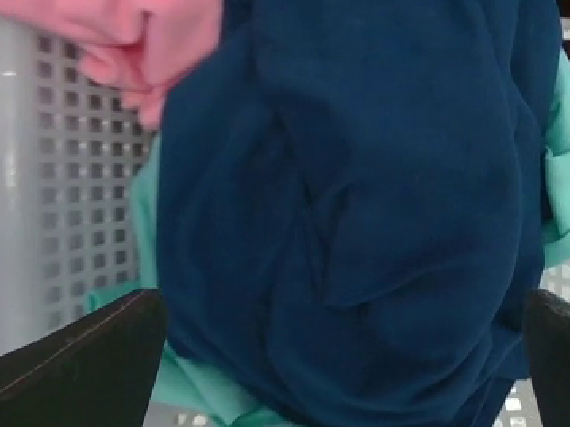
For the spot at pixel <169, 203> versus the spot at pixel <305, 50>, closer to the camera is the spot at pixel <305, 50>.
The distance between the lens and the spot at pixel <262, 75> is 23.4 centimeters.
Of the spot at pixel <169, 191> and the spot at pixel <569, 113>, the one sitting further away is the spot at pixel <169, 191>.
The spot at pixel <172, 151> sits 26.9 centimeters from the camera.
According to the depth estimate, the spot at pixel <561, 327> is 11.3 centimeters from the camera.
